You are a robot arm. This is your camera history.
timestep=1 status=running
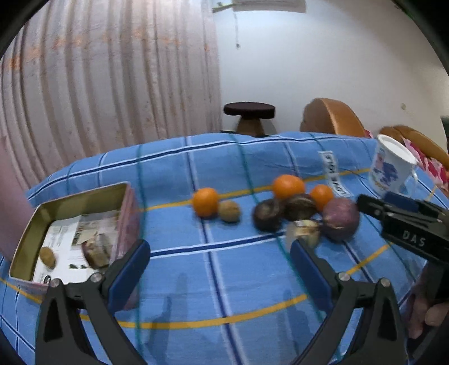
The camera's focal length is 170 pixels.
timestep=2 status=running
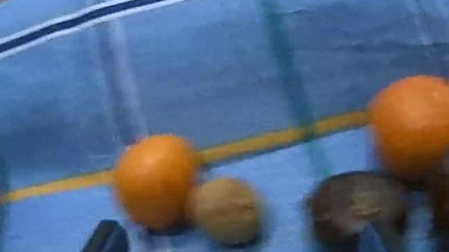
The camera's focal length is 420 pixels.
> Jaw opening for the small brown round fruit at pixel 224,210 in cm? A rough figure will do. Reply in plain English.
Around 3 centimeters, I'd say.
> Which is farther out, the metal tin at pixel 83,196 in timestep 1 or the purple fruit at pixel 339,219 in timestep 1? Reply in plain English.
The metal tin, by depth.
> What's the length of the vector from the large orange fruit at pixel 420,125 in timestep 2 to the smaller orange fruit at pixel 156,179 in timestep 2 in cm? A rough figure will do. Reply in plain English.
It comes to 10 centimeters.
